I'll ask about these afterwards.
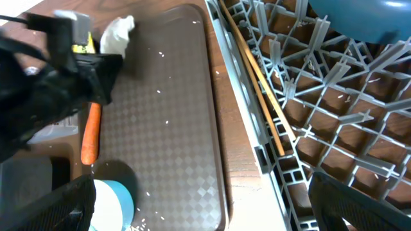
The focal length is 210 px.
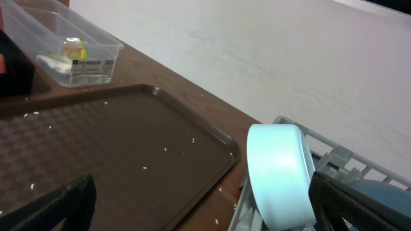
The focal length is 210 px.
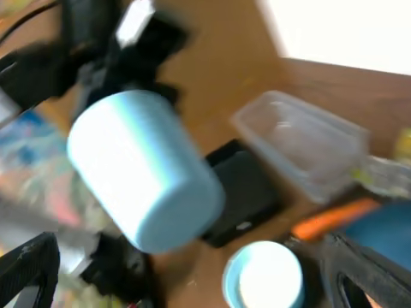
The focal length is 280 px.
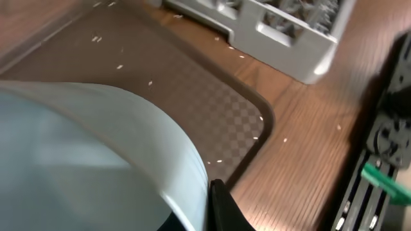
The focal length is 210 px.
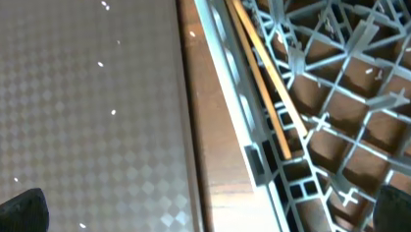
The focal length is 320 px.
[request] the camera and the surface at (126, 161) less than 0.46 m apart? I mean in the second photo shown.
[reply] yes
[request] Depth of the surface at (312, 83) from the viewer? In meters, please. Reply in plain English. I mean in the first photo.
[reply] Looks like 0.292 m.
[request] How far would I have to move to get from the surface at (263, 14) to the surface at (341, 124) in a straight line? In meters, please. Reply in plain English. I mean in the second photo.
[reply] Somewhere around 0.348 m.
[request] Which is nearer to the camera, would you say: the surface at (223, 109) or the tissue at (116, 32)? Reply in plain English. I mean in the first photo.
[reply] That's the surface at (223, 109).
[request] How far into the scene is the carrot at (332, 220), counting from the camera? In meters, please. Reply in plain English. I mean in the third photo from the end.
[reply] About 0.457 m from the camera.
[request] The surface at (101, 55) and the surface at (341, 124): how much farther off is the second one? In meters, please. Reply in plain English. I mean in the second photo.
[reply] The gap is 0.099 m.
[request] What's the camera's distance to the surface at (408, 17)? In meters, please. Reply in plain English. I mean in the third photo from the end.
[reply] Approximately 0.564 m.
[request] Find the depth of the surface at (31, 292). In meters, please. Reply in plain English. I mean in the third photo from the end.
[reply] Around 0.074 m.
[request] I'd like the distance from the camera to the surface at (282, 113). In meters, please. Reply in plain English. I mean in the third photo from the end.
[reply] The surface at (282, 113) sits about 0.742 m away.
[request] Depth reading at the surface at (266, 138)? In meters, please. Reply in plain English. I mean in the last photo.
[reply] I'd say 0.280 m.
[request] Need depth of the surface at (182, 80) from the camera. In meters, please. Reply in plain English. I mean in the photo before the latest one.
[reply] That's 0.347 m.
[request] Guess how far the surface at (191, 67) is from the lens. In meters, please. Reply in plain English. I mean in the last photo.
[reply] 0.346 m, roughly.
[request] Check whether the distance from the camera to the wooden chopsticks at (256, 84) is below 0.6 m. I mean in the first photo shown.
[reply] yes
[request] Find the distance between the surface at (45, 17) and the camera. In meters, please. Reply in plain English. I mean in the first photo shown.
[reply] I'd estimate 0.258 m.
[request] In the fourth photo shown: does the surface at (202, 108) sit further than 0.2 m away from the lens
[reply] yes
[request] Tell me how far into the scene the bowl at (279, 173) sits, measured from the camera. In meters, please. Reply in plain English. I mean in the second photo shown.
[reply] Approximately 0.187 m.
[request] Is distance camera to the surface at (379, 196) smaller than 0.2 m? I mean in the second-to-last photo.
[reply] no
